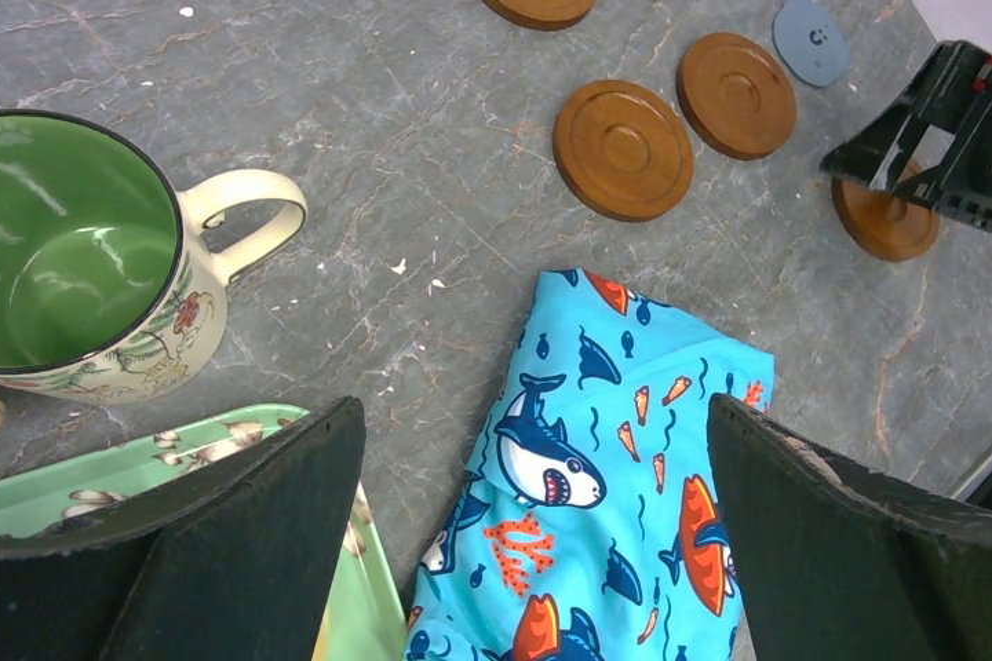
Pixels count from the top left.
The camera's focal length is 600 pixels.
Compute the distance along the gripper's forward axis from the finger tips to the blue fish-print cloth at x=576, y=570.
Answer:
Close to 2.7 cm.
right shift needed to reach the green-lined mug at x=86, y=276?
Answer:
no
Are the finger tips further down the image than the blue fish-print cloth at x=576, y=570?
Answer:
No.
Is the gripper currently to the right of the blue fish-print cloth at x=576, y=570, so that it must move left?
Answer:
no
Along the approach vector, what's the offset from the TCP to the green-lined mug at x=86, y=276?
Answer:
13.9 cm from the fingertips.
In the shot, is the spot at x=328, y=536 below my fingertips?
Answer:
Yes.
